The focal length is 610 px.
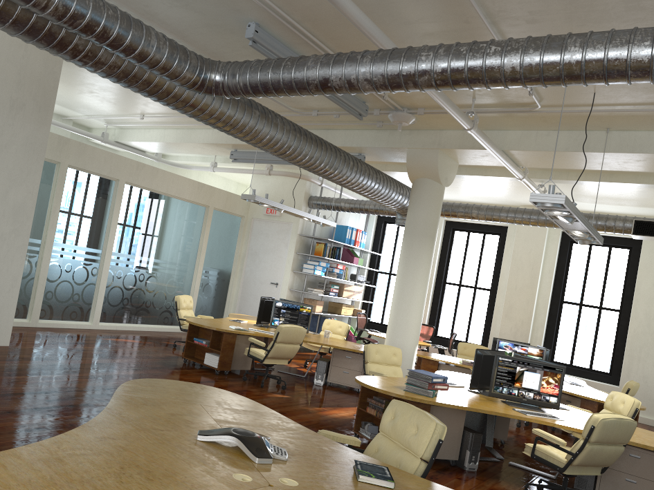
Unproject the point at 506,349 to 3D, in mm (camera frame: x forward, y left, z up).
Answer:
(12243, -3224, -1922)

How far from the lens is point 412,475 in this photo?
3765 millimetres

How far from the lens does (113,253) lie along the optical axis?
39.0 ft

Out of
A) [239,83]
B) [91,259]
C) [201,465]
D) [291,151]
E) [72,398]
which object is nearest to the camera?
[201,465]

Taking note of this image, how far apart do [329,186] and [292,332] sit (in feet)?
21.6

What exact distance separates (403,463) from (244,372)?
6473 millimetres

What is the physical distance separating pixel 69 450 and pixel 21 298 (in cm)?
839

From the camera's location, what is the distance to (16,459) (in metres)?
2.50

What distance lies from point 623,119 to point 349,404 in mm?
5265

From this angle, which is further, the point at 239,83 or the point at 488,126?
the point at 488,126

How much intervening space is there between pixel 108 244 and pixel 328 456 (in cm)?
906

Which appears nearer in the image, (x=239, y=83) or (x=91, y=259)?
(x=239, y=83)

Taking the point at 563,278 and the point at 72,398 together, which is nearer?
the point at 72,398

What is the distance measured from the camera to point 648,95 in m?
7.68

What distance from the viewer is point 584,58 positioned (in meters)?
4.40

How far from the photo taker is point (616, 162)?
9623 millimetres

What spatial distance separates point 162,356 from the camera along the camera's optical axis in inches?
401

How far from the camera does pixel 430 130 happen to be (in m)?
10.3

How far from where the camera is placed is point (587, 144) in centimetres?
927

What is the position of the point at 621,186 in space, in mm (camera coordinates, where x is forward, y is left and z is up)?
(12564, -5244, 1067)

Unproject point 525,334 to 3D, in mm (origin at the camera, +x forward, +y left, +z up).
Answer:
(15767, -4560, -2101)

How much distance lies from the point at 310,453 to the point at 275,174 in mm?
11205

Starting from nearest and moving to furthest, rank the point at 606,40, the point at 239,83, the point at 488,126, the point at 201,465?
the point at 201,465 < the point at 606,40 < the point at 239,83 < the point at 488,126
